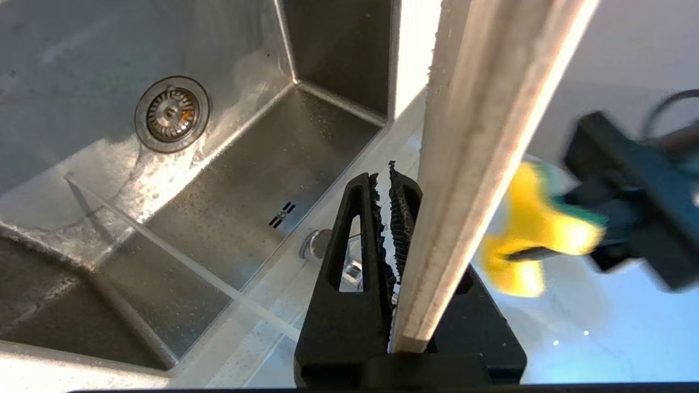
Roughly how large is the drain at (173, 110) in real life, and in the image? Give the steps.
True size ≈ 11.4 cm
Endpoints: (154, 149), (190, 78)
Size in the image = √((190 - 154)² + (149 - 78)²) = 80 px
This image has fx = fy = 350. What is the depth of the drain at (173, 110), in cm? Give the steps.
Distance = focal length · true size / size in the image = 350 · 11.4 / 80 = 49.9 cm
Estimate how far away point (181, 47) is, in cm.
46.4
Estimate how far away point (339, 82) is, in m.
0.63
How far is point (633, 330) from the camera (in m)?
0.53
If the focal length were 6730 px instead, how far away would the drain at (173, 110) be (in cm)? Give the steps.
Distance = focal length · true size / size in the image = 6730 · 11.4 / 80 = 959.0 cm
